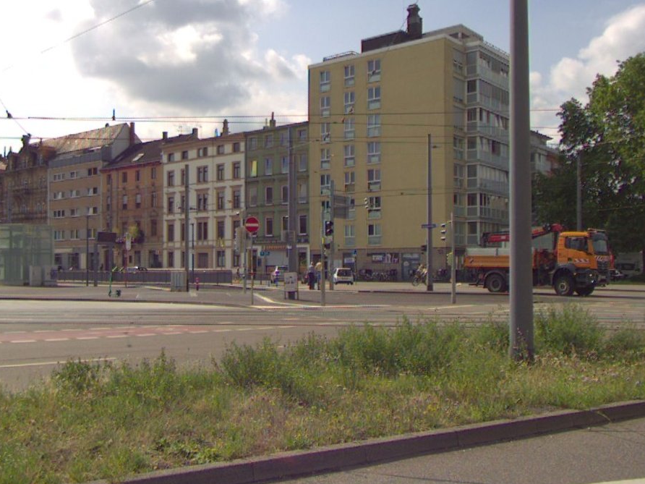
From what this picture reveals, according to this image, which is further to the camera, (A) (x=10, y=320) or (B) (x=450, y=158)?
(B) (x=450, y=158)

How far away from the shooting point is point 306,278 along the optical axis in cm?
4897

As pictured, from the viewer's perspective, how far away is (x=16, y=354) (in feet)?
34.8

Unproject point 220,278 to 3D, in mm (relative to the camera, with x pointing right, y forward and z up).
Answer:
(-7396, 51233, -2597)

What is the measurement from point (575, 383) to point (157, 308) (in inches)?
632

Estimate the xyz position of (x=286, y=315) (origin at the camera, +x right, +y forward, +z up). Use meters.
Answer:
(-1.04, 19.78, -1.94)

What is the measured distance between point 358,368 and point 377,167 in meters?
66.4

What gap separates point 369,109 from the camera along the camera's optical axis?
75.7 metres

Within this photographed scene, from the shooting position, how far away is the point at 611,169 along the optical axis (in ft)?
227

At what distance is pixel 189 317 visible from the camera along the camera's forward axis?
1847cm

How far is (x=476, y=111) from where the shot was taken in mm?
77504

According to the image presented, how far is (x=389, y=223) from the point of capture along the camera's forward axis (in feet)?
243

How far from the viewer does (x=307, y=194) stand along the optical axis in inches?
3132

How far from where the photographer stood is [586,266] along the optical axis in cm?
4102

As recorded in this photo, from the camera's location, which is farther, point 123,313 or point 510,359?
point 123,313

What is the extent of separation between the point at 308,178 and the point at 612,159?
28692 millimetres

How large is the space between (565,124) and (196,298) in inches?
2211

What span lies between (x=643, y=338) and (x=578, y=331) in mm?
1077

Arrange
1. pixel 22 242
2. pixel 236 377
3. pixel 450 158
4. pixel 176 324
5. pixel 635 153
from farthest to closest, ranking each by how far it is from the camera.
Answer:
pixel 450 158
pixel 635 153
pixel 22 242
pixel 176 324
pixel 236 377

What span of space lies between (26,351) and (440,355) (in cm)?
642

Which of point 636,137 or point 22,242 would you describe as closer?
point 22,242

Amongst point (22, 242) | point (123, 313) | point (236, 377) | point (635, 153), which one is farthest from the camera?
point (635, 153)

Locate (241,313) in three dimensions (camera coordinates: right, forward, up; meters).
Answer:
(-2.32, 20.20, -1.96)
